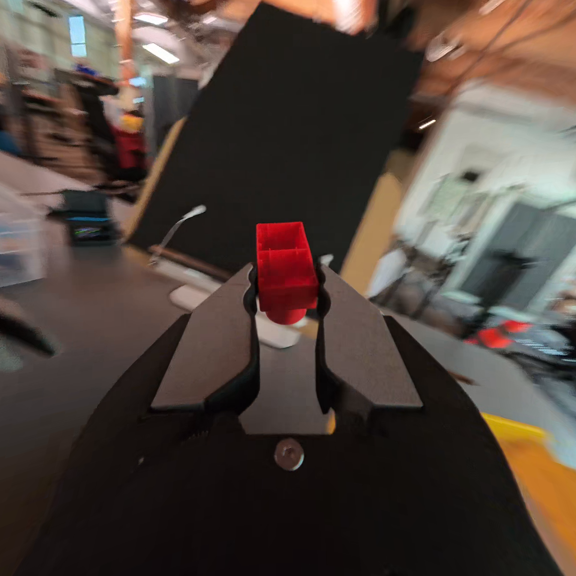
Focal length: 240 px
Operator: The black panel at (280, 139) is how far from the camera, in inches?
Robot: 13.3in
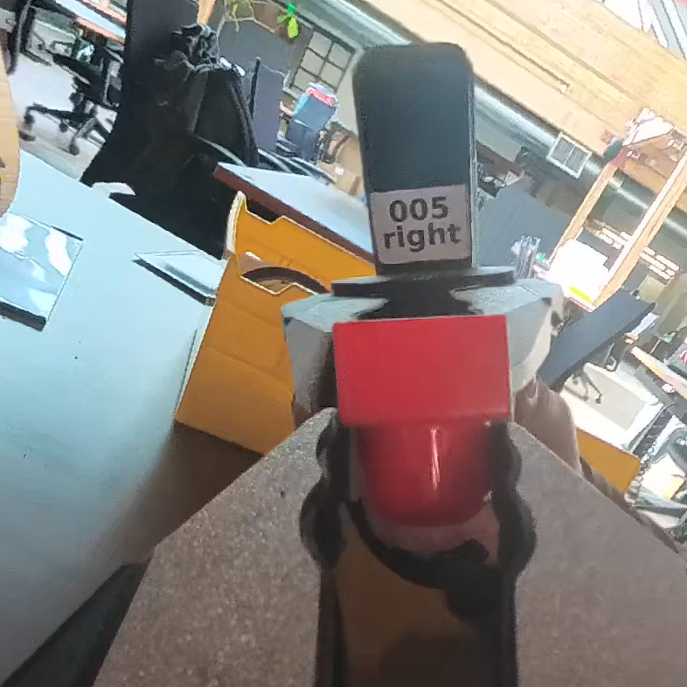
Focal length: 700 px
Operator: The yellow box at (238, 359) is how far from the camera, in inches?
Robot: 15.6in
